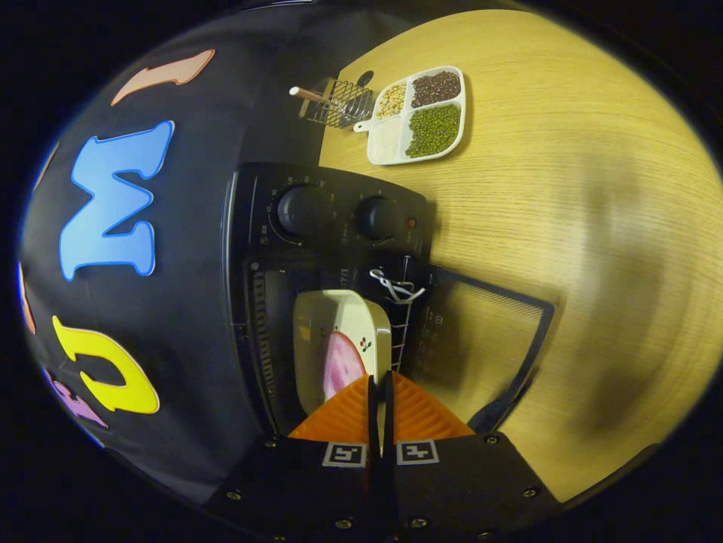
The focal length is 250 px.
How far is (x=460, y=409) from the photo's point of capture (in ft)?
0.690

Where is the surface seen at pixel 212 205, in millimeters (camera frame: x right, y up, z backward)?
(-276, 137, -364)

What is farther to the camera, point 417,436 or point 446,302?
point 446,302

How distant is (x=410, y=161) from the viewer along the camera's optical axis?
0.235 meters

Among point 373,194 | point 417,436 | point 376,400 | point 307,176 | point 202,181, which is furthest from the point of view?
point 202,181

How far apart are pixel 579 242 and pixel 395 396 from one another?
177 millimetres

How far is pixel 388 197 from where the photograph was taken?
0.195 meters

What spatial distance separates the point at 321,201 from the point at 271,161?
13.82 inches

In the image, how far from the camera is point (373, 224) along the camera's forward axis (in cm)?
18.0

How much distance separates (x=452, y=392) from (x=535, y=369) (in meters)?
0.098

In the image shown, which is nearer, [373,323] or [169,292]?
[373,323]

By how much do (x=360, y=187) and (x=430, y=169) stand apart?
0.111m

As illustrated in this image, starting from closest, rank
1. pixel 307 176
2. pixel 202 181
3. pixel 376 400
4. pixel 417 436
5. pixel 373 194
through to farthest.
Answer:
pixel 417 436 < pixel 376 400 < pixel 307 176 < pixel 373 194 < pixel 202 181

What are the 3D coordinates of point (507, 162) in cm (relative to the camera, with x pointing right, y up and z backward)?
(12.7, 11.1, -16.3)

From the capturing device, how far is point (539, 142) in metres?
0.131

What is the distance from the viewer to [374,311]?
0.143 meters

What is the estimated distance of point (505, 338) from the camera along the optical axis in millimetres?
167

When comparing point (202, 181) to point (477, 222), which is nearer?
point (477, 222)

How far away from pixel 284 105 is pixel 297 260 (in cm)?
45.2

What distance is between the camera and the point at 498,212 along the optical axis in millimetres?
181

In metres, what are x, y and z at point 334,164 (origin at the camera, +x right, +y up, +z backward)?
(-0.052, 0.226, -0.405)

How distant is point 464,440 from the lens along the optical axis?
2.28 inches

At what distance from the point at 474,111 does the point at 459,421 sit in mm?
285
